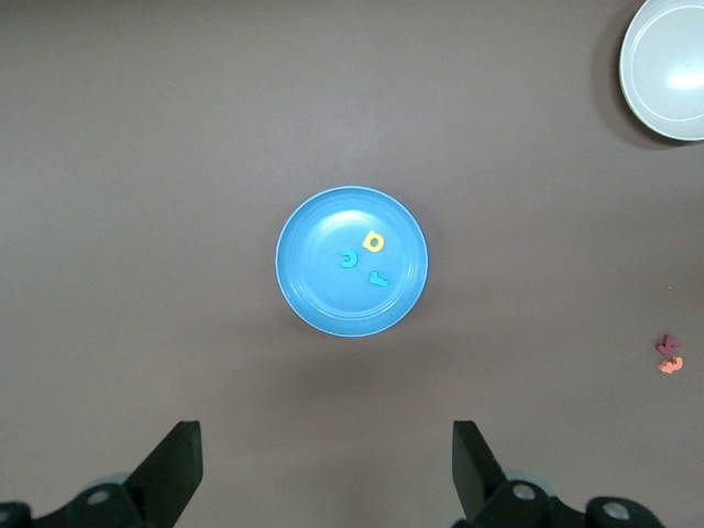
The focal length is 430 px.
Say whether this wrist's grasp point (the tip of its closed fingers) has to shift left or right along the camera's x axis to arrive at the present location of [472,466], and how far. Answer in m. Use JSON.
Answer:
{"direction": "right", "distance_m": 0.044}

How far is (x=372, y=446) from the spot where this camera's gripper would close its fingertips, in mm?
492

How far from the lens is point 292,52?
0.539 meters

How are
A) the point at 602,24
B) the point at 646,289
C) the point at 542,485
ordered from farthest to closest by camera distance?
the point at 542,485 → the point at 646,289 → the point at 602,24

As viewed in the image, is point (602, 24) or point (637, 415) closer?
point (602, 24)

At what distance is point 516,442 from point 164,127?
25.77 inches

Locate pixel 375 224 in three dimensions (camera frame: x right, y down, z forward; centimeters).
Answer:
(2.7, -5.8, 56.3)

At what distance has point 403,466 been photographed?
2.034 ft

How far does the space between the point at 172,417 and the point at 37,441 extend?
0.647 feet

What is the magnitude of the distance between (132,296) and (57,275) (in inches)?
4.09

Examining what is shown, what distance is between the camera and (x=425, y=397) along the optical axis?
1.987ft

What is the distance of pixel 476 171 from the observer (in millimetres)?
563

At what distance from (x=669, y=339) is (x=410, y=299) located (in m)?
0.377

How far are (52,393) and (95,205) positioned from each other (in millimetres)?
276

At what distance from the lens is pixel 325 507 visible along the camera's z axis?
628 millimetres

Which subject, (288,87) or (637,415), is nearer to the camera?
(288,87)

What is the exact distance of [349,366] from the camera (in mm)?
598

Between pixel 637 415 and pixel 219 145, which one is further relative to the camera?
pixel 637 415

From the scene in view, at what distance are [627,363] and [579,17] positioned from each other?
0.472 meters

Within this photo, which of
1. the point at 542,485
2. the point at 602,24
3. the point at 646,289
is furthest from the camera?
the point at 542,485

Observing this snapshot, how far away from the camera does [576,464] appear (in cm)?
62.4

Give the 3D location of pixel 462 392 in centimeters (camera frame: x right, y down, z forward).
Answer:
(15.2, 17.6, 60.6)

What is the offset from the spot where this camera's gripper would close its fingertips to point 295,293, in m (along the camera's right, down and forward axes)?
(-0.069, -0.030, 0.401)

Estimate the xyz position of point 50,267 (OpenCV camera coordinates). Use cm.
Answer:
(-41.4, -0.1, 57.2)

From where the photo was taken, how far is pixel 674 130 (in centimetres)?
54.7

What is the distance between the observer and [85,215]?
563 millimetres

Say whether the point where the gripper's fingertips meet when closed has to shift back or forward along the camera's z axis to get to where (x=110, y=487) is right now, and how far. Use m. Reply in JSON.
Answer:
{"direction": "back", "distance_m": 0.057}
